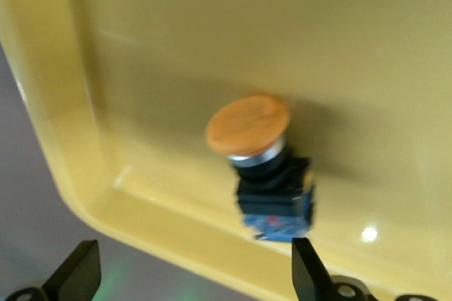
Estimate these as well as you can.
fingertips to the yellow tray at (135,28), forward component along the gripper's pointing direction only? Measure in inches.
~0.6in
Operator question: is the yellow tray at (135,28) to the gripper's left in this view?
Yes
